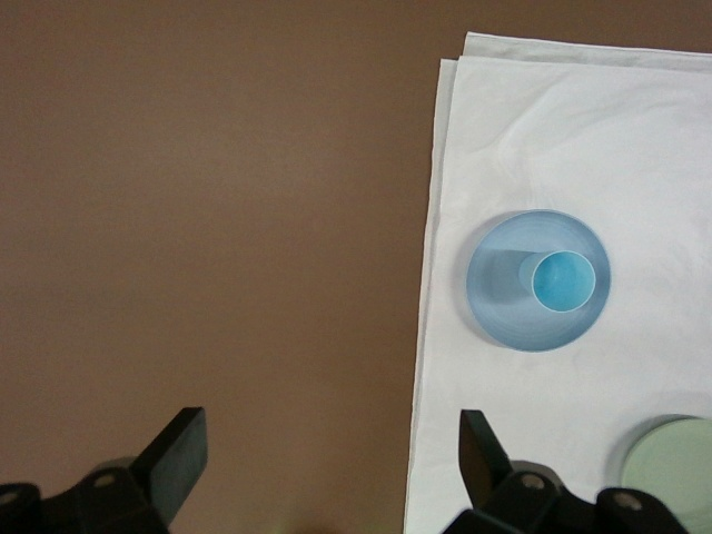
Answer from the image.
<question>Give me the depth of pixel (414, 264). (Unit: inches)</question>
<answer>24.1</answer>
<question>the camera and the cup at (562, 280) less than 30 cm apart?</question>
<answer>No.</answer>
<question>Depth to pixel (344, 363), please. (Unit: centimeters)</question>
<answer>63.4</answer>
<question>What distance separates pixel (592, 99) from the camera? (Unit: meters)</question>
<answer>0.571</answer>
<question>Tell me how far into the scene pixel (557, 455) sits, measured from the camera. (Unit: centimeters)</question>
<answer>63.4</answer>
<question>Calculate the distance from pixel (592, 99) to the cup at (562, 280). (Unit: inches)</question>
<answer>9.7</answer>
